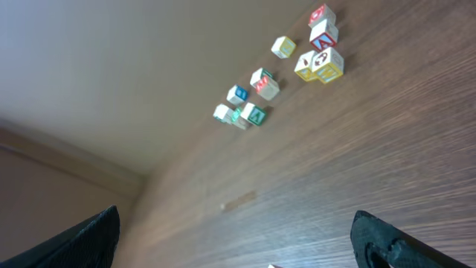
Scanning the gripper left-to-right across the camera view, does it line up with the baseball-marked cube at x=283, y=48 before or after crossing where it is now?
after
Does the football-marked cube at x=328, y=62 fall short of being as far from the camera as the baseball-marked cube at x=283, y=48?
yes
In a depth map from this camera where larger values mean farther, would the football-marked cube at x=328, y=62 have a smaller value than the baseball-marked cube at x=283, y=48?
yes
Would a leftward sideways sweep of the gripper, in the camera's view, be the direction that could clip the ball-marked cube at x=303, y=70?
no
